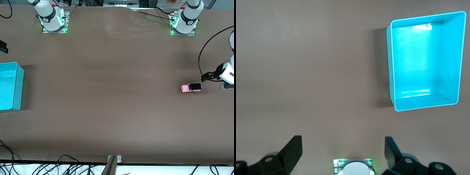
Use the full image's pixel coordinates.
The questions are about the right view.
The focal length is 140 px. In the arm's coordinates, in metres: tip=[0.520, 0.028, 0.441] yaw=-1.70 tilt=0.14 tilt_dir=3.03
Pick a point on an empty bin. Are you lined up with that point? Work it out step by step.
Empty bin: pixel (391, 73)
Spot straight below the gripper: (349, 75)
Gap right in the picture ~ 0.158 m
Gap up in the picture ~ 0.019 m
Picture right, in the arm's axes = (cos(yaw), sin(yaw)) = (cos(-1.70), sin(-1.70)) = (-0.129, -0.992)
Picture up, in the arm's axes = (-sin(yaw), cos(yaw)) = (0.992, -0.129)
Move = gap right * picture right + gap up * picture up = 0.158 * (-0.129, -0.992) + 0.019 * (0.992, -0.129) = (-0.002, -0.159) m
Target = tip + move = (0.520, 0.028) + (-0.002, -0.159) = (0.518, -0.131) m
Length of the move = sqrt((-0.002)**2 + (-0.159)**2) = 0.159 m
Lined up (within 0.02 m)? 0.159 >= 0.02, so no
